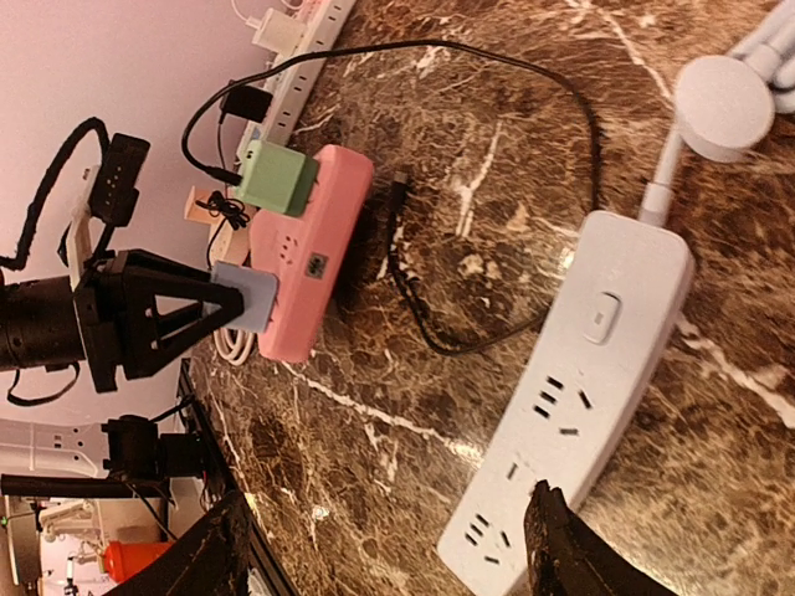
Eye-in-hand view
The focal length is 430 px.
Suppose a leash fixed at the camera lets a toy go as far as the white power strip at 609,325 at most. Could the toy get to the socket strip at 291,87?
no
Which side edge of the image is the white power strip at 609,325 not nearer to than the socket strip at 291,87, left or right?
left
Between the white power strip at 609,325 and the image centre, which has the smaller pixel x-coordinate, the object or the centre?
the centre
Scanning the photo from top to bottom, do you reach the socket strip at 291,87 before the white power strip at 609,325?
yes
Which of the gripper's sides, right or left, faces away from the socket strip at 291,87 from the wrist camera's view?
right
